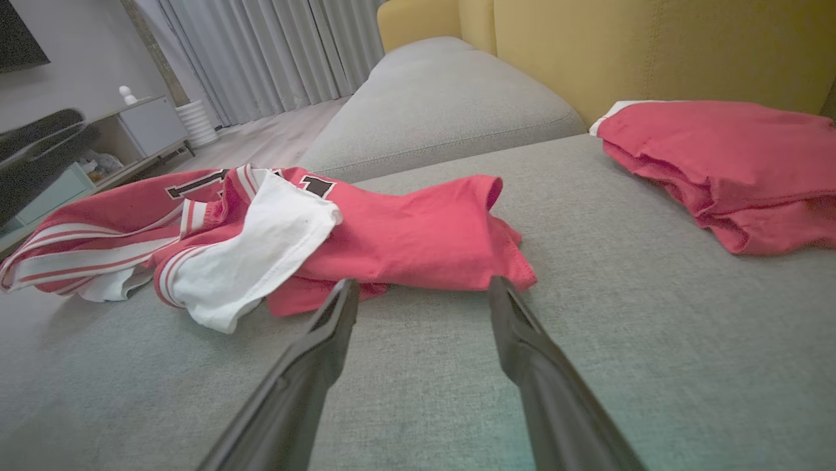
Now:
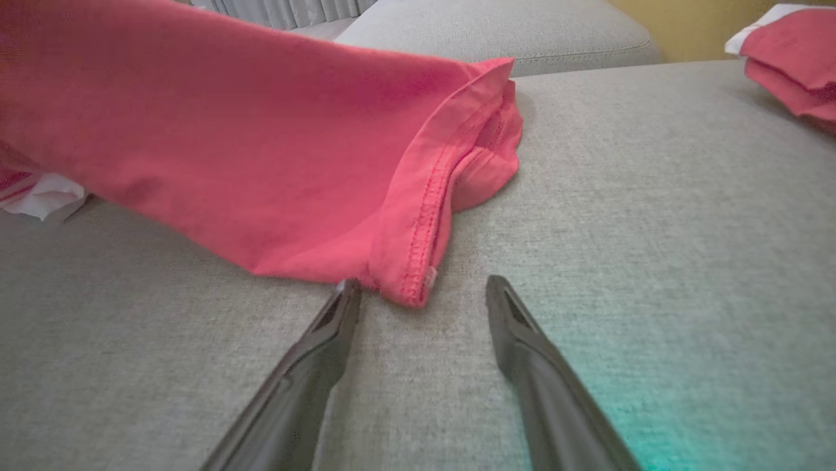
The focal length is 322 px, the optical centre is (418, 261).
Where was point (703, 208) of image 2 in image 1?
[556, 242]
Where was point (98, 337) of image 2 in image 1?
[190, 359]
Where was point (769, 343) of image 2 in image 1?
[577, 311]
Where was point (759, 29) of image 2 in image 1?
[606, 120]
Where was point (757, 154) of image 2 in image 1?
[599, 204]
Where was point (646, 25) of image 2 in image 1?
[570, 98]
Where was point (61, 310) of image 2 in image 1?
[157, 348]
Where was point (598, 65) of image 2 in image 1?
[531, 137]
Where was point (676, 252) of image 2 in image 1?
[535, 269]
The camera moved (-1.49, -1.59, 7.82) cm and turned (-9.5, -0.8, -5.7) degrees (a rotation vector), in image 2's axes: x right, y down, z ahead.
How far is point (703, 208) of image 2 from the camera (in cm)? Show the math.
Match in image 1: (556, 242)
Lens distortion: small
With the camera's turn undone = (556, 242) rotated by (9.5, 0.8, 5.7) degrees = (568, 202)
Shift in x = 568 - 703 = -135 px
Pixels from centre = 568 - 418 = 150 px
Depth = (focal length * move right - pixels from centre * move ahead) / shift = (322 * (-1.49) - 150 * 7.82) / (-135) = (-479.78 - 1173) / (-135) = -1652.78 / (-135) = 12.2 cm
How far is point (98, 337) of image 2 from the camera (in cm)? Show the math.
Match in image 1: (190, 359)
Lens distortion: too large to triangulate
Depth ≈ 11.6 cm
